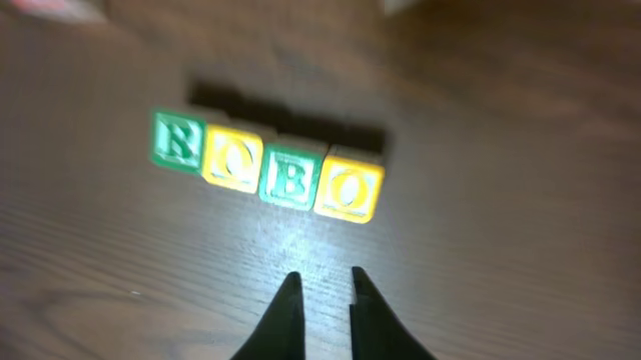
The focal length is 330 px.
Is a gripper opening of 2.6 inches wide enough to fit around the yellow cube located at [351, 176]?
yes
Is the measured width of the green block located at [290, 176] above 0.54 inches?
yes
